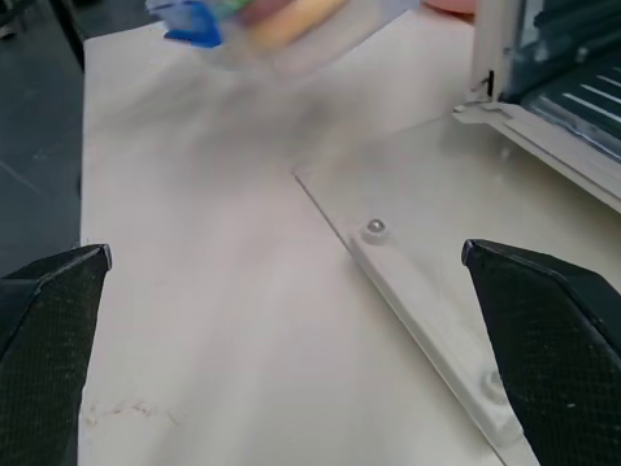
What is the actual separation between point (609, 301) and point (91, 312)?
82 mm

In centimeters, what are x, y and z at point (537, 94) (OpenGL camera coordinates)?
(14.4, 8.9, -33.6)

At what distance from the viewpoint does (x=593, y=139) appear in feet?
0.983

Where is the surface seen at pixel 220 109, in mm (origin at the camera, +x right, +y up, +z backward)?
(-80, 109, -444)

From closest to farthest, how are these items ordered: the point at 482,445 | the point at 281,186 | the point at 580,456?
the point at 580,456 → the point at 482,445 → the point at 281,186

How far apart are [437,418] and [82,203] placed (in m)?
0.287

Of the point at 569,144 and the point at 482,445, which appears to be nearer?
the point at 482,445

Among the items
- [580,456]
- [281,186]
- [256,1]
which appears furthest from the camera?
[281,186]

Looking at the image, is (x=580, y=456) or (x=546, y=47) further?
(x=546, y=47)

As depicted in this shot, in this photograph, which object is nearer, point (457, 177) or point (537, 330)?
point (537, 330)

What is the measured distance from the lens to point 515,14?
305mm

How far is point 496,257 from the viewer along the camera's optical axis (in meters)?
0.094

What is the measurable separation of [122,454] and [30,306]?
192mm

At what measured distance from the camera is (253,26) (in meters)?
0.295

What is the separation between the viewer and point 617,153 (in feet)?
0.941

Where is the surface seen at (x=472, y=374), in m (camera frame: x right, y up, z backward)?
(0.067, -0.059, -0.223)

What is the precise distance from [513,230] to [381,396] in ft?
0.410

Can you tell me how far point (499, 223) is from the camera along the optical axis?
0.979ft

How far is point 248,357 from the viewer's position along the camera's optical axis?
0.259 meters

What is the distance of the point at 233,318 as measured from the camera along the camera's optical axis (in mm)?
278

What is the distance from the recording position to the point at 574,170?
0.282 metres

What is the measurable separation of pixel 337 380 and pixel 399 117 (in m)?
0.225
